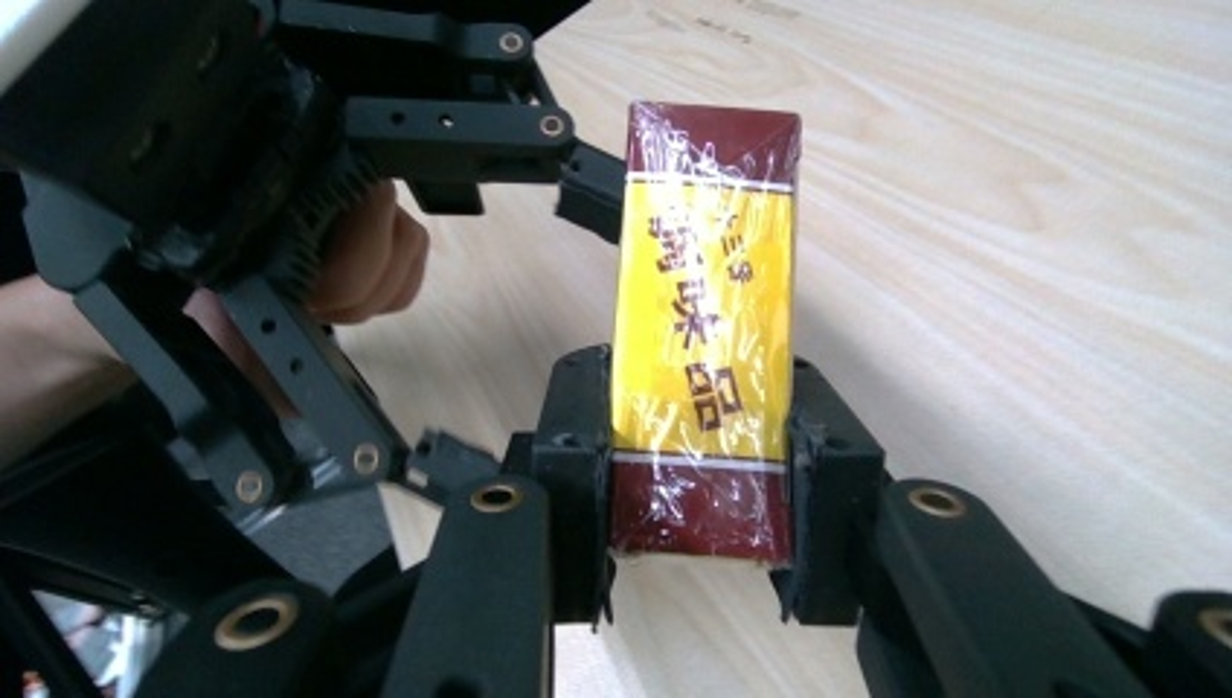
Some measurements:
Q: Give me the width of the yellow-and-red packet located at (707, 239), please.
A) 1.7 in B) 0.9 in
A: B
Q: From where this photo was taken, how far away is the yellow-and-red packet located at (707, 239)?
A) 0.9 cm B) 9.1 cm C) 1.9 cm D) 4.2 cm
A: B
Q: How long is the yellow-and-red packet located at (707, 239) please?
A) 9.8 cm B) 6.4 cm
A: B
